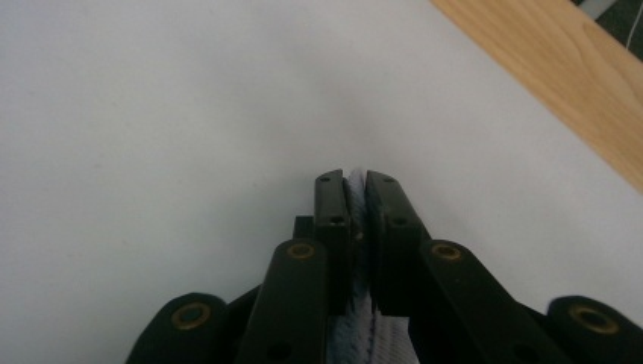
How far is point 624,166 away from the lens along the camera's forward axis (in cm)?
16.7

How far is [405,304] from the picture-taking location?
7.8 centimetres

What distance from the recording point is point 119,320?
3.84 inches

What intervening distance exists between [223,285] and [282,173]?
0.04 metres

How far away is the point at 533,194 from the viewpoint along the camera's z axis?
0.13 meters

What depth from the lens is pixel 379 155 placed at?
0.13 metres

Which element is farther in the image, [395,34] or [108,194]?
[395,34]

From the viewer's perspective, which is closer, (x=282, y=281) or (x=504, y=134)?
(x=282, y=281)

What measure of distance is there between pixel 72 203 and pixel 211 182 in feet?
0.14

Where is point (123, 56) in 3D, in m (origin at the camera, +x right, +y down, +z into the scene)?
(-0.074, -0.047, 0.123)

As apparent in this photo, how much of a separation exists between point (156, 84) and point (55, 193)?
5.0cm

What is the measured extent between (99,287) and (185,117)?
0.202ft

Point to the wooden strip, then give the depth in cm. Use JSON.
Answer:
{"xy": [546, 69], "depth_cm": 17.8}

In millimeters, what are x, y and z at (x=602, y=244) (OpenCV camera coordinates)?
(111, 25, 129)

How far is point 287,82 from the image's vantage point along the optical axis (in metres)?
0.13

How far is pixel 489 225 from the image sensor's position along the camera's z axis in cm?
12.4

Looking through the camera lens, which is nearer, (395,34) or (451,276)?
(451,276)

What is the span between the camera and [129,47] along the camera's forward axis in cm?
12.4
